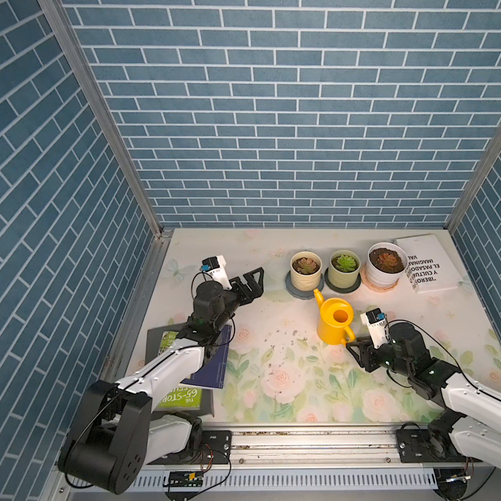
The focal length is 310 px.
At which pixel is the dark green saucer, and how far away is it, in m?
(327, 282), 1.057 m
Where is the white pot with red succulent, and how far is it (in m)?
(387, 263), 0.997 m
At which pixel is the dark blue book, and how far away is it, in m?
(213, 371), 0.810 m
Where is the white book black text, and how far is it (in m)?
(430, 268), 1.063 m
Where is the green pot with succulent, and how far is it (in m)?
(344, 265), 1.013 m
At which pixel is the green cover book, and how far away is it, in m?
(196, 399), 0.768 m
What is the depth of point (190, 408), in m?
0.76
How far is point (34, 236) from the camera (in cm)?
66.9
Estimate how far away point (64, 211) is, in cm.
75.5
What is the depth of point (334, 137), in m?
0.97
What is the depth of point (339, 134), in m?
0.96
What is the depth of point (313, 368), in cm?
88.1
